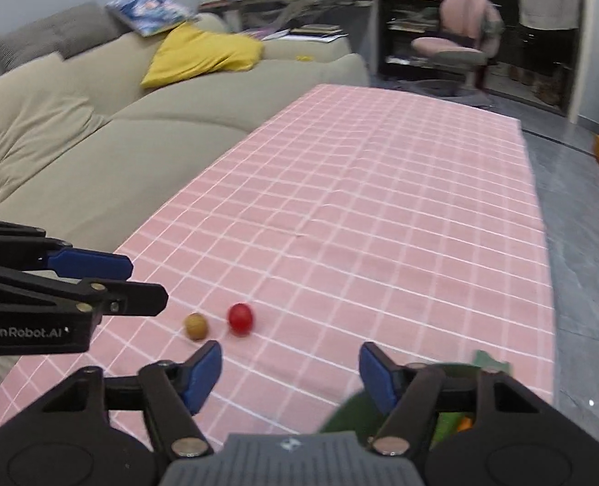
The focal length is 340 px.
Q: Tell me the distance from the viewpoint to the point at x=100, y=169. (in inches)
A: 26.1 in
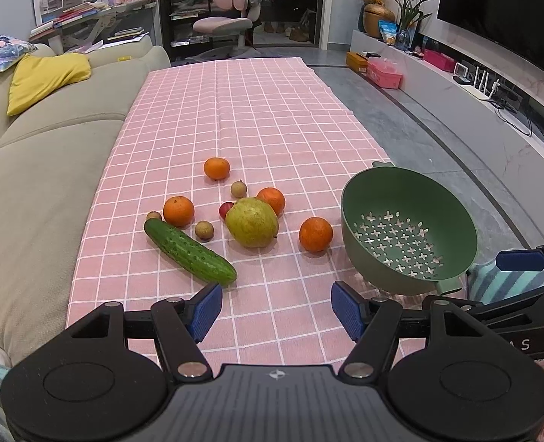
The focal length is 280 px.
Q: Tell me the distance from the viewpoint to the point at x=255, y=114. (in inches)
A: 25.8 in
